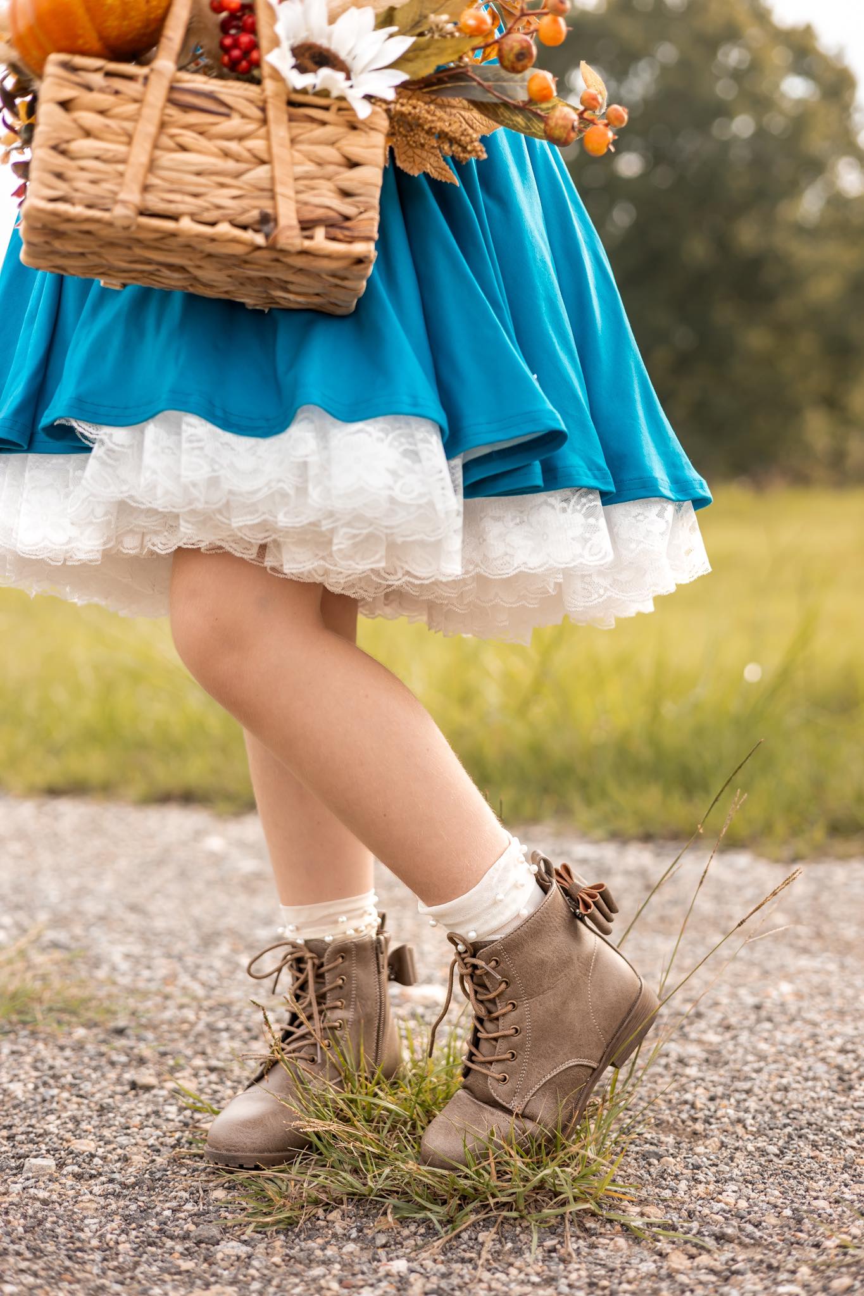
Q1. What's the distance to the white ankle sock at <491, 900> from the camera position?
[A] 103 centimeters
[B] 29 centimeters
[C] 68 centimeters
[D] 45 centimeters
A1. [A]

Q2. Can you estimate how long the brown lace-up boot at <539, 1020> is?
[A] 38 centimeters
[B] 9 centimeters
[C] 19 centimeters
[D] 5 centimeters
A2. [C]

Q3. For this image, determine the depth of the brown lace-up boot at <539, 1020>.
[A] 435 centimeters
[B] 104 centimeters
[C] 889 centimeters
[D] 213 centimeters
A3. [B]

